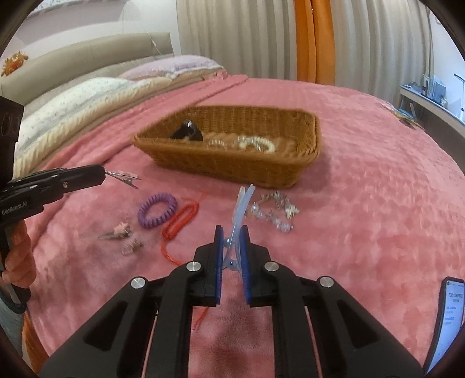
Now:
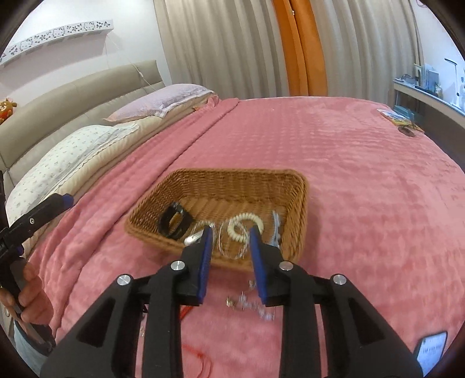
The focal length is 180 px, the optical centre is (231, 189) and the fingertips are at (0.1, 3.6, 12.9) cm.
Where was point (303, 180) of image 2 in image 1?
[314, 116]
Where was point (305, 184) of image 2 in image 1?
[317, 119]
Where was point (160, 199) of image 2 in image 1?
[169, 126]
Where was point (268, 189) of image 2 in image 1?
[279, 124]
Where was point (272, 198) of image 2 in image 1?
[282, 133]
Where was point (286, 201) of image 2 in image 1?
[296, 136]
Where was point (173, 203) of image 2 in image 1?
[187, 122]
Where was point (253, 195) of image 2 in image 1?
[264, 130]
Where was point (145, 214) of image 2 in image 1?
[154, 135]
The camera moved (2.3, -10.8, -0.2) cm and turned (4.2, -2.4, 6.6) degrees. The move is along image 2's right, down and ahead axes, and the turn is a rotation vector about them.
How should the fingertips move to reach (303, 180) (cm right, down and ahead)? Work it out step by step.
In image 1: (314, 116)
Lens distortion: too large to triangulate
Depth by eye ≈ 26.9 cm
Right of the camera ≈ 11.3 cm
Down from the camera ≈ -1.5 cm
Offset = (right, down, depth) - fingertips = (11.3, -1.5, 26.9) - (0.1, 3.6, 12.9) = (11.2, -5.1, 14.0) cm
Between the fingers? no
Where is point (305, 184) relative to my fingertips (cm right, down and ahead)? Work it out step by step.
In image 1: (317, 119)
Lens distortion: too large to triangulate
Depth by eye ≈ 25.9 cm
Right of the camera ≈ 11.3 cm
Down from the camera ≈ -0.7 cm
Offset = (right, down, depth) - fingertips = (11.3, -0.7, 25.9) - (0.1, 3.6, 12.9) = (11.2, -4.3, 13.0) cm
Between the fingers? no
